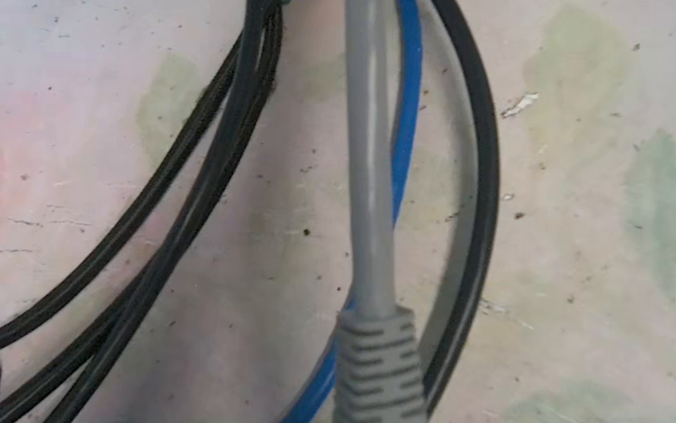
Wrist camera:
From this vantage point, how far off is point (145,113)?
Estimated at 8.1 inches.
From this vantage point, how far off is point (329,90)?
Estimated at 7.4 inches.
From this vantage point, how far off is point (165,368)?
Estimated at 6.6 inches.
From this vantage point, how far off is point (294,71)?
Estimated at 7.7 inches.
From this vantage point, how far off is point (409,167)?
Estimated at 6.7 inches.
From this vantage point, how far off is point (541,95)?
Estimated at 6.7 inches.
